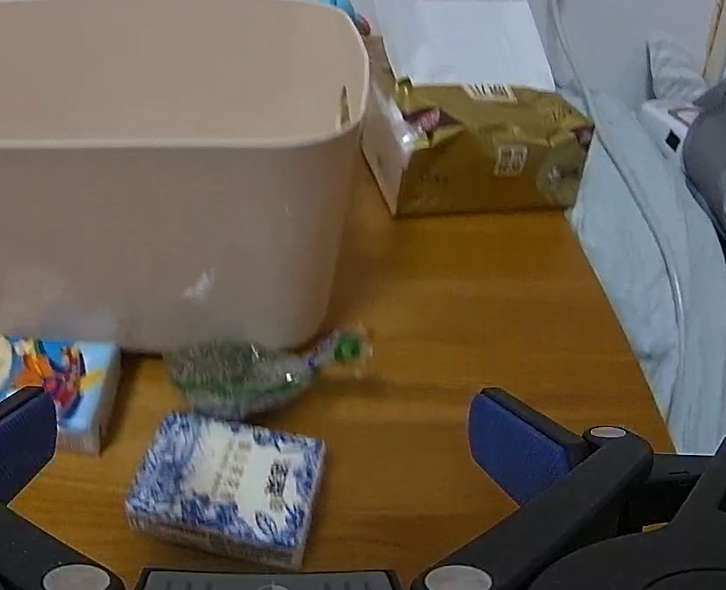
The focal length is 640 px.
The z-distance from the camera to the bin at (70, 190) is 208 millimetres.
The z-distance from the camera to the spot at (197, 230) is 229 millimetres.
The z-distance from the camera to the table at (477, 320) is 334 millimetres.
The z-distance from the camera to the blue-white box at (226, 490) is 215 millimetres.
